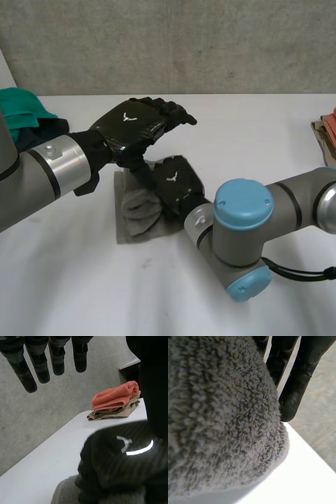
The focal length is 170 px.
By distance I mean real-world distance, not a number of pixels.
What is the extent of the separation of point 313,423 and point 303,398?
0.329 ft

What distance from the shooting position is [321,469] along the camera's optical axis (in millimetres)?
448

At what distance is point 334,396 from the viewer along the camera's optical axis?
586mm

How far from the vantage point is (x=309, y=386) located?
0.633 metres

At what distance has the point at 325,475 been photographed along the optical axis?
0.432 meters

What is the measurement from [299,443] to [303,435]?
121 millimetres

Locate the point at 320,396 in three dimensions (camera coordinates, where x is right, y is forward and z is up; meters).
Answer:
(0.240, 0.608, 0.082)

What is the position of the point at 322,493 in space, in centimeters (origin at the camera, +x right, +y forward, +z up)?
(12.4, 30.8, -12.9)

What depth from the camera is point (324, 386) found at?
60.7 cm

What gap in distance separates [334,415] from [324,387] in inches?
4.06

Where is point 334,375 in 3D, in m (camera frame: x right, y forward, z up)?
(0.281, 0.595, 0.155)

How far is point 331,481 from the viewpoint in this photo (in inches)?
16.68

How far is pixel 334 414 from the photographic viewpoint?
579mm

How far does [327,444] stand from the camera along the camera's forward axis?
0.579 meters

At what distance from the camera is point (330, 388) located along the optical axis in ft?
1.955
